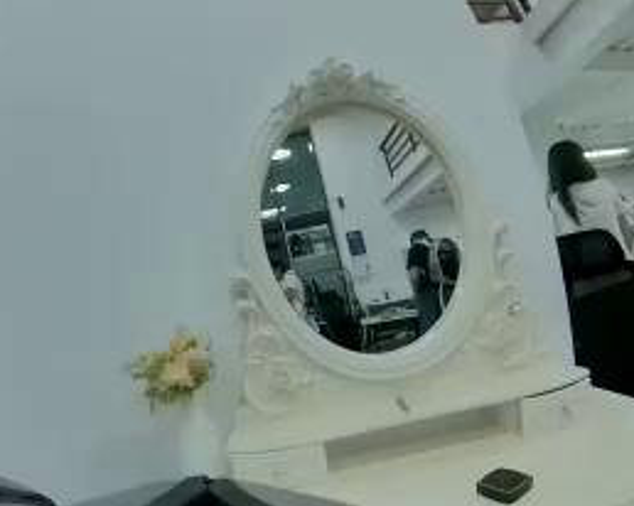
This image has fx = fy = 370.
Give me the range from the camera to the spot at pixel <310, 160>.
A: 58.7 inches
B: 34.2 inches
B
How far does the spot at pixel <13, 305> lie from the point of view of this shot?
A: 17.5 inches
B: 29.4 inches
B
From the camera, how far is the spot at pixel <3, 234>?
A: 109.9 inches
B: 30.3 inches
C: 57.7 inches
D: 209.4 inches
B
